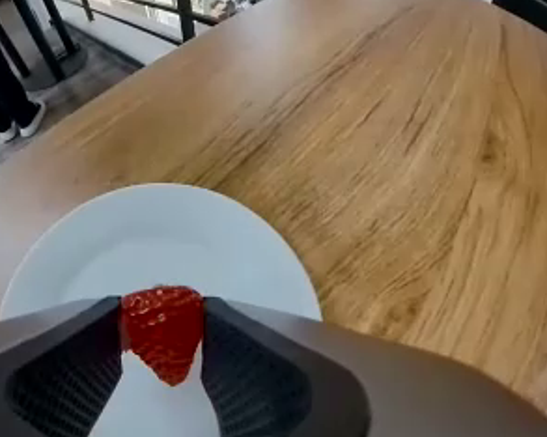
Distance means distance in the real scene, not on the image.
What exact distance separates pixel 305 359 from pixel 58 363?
6.0 cm

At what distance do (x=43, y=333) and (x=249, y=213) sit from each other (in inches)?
4.87

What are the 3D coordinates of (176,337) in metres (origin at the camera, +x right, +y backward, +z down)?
(-0.033, -0.099, 0.045)

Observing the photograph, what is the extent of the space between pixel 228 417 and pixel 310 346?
4.4 cm

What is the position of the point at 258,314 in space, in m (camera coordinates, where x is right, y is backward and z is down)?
(-0.004, -0.091, 0.030)

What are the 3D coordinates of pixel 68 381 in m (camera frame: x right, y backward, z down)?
(-0.050, -0.058, 0.047)

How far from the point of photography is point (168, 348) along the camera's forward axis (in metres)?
0.099

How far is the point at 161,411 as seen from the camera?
4.95 inches

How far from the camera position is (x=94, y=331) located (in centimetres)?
7.2

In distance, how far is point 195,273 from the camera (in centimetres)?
16.1

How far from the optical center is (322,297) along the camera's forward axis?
16.8 cm

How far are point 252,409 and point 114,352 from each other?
0.052 meters

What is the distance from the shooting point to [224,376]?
0.090 meters

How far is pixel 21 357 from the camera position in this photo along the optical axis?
0.043 metres

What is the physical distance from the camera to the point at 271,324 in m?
0.085

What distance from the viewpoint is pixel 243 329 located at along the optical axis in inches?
3.18

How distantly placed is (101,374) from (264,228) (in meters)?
0.110

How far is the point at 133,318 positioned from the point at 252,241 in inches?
3.30
